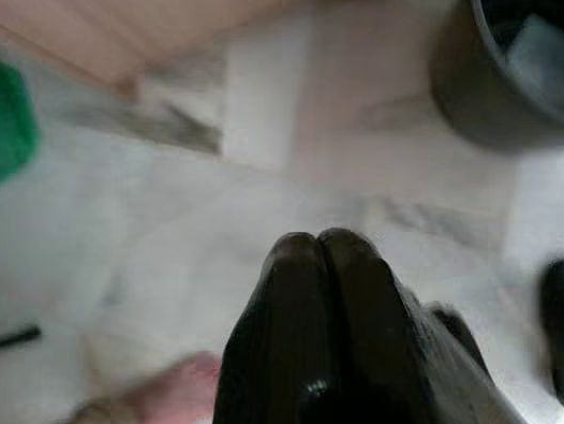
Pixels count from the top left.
camera to point (545,179) distance pls
Report lengths in inches.
About 23.2 inches from the camera.
Guess how far point (499,274) is from the lens. Report lengths in inches.
I'd estimate 23.5 inches.
What depth does the camera see point (145,8) at? Report lengths in inches.
The depth is 18.3 inches.
How far is point (454,284) from where the picture was taken? Report lengths in inches.
Looks like 23.8 inches.
